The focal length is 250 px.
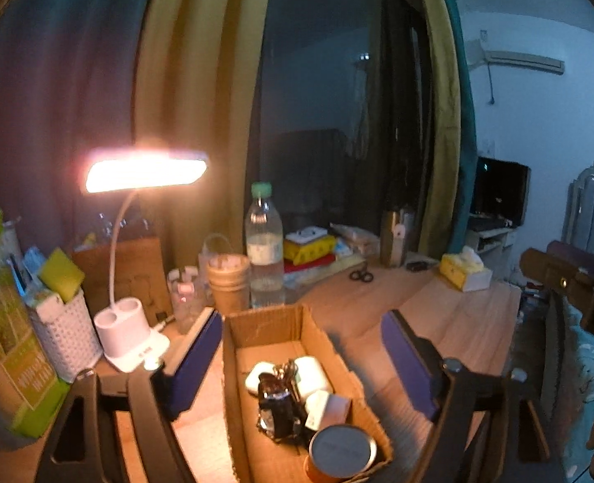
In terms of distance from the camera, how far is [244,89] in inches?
18.08

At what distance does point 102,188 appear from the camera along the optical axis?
0.578 feet

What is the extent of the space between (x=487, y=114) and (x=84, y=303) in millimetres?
2525

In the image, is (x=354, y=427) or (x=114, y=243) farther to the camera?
(x=114, y=243)

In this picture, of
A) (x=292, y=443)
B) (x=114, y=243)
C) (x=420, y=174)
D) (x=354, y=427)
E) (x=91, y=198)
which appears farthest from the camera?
(x=420, y=174)

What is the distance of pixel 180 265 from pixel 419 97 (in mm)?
1326

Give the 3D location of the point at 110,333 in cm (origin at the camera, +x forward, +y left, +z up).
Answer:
(27.4, 27.0, -12.9)

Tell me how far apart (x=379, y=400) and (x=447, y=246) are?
3.375 ft

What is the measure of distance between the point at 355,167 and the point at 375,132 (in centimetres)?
25.3

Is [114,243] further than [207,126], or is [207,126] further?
[207,126]

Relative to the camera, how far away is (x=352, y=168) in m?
1.057

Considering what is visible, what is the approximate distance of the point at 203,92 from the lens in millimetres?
433

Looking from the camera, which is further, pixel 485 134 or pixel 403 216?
pixel 485 134

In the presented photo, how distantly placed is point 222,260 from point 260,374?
22.2cm

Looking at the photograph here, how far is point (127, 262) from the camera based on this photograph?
33.9 centimetres

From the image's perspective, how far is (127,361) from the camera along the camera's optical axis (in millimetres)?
285

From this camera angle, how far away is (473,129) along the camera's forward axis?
3.075ft

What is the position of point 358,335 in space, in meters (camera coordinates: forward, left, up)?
(0.397, -0.104, -0.157)

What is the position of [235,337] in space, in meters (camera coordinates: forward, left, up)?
(0.354, 0.093, -0.143)

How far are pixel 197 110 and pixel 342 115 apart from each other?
661mm

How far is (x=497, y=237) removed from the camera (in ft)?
4.122

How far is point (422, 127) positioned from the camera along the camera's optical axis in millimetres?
1100

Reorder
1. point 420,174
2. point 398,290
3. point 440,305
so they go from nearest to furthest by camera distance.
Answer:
point 440,305, point 398,290, point 420,174
